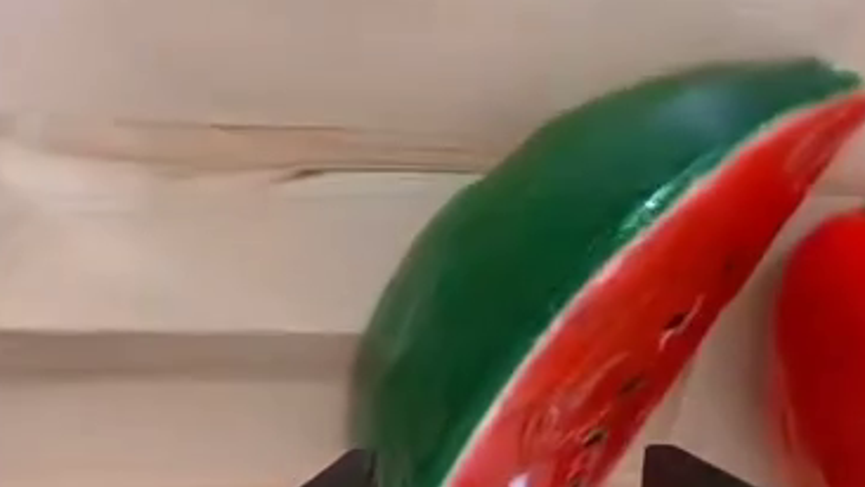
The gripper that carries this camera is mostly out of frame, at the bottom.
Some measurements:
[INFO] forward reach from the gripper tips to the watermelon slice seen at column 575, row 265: 0.8 in
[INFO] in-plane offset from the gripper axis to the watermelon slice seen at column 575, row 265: 0.3 in to the right, then 1.0 in up
